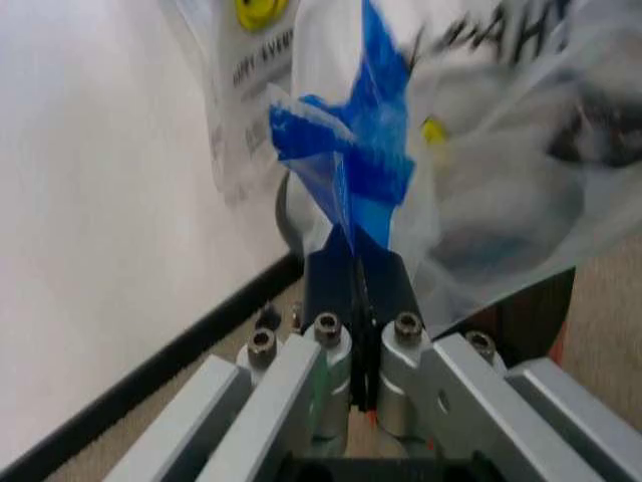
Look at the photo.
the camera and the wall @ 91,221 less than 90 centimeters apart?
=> yes
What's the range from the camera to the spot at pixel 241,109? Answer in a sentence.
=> The range from the camera to the spot at pixel 241,109 is 45.0 centimeters.
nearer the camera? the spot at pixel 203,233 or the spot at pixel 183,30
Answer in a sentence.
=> Of the spot at pixel 183,30 and the spot at pixel 203,233, the one nearer the lens is the spot at pixel 183,30.
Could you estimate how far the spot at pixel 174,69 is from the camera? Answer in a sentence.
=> Looking through the camera, the spot at pixel 174,69 is about 45.4 centimeters away.
